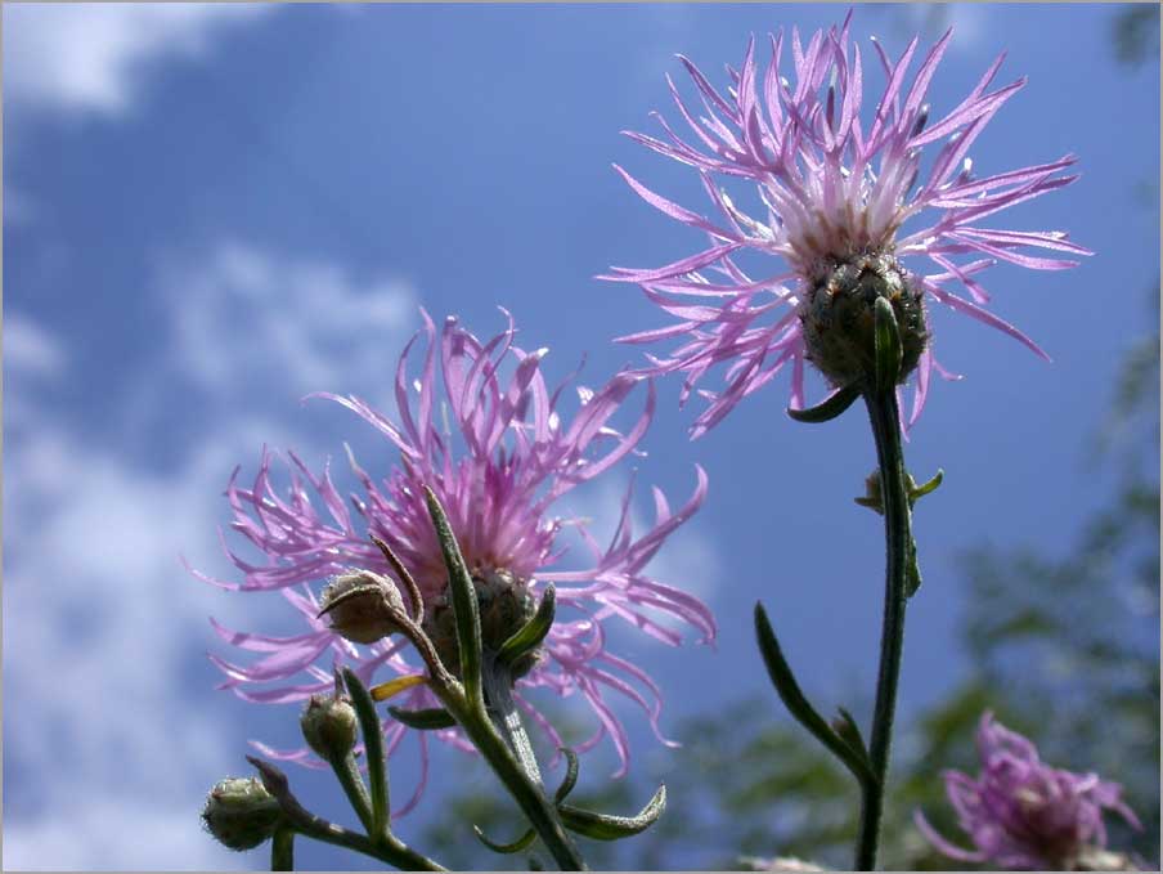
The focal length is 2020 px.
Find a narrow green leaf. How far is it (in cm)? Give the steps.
Position in the image: (461, 603)
Edges: (427, 487), (481, 708)
Size in the image = √((481 - 427)² + (708 - 487)²) = 228 px
Actual size ≈ 1.9 cm
Distance = focal length × actual size / size in the image = 2020 × 1.9 / 228 = 16.8 cm
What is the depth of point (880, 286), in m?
0.20
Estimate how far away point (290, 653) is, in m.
0.21
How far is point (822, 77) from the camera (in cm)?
20.8
